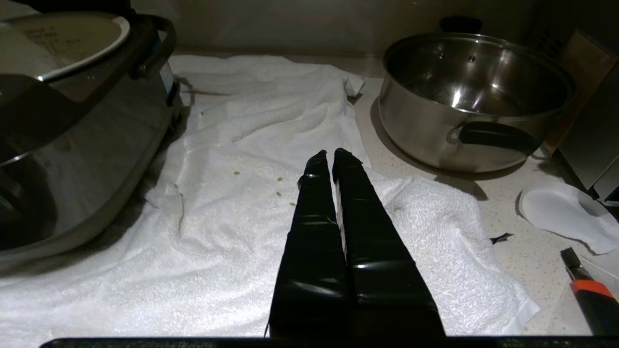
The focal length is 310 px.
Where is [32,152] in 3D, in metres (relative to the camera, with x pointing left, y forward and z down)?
(0.222, 0.246, -0.020)

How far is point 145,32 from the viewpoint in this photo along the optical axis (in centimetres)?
38.9

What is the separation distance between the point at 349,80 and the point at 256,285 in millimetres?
404

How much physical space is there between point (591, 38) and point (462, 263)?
37.7 cm

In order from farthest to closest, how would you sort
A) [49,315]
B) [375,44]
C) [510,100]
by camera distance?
[375,44]
[510,100]
[49,315]

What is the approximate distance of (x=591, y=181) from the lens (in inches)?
15.99

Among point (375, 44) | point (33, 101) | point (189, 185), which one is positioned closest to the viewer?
point (33, 101)

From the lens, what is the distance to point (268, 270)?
1.097ft

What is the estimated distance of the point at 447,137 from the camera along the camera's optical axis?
39.6 cm

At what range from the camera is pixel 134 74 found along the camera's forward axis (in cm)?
35.2

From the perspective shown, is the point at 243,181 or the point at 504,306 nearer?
the point at 504,306

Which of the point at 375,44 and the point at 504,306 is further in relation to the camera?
the point at 375,44

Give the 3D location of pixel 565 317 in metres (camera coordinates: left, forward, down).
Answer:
(-0.258, 0.311, 0.142)

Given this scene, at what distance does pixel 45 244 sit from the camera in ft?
0.953

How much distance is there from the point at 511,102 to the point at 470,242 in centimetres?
31.0

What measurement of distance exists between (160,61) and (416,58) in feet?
1.289

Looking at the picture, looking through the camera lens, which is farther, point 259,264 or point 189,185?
point 189,185

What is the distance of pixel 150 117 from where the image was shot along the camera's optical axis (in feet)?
1.284

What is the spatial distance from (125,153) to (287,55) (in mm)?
423

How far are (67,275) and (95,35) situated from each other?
340 mm

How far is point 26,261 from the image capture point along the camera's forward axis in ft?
1.125

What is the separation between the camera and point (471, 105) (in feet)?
1.698

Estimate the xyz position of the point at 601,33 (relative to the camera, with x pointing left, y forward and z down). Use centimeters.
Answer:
(-37.7, 39.8, -18.7)
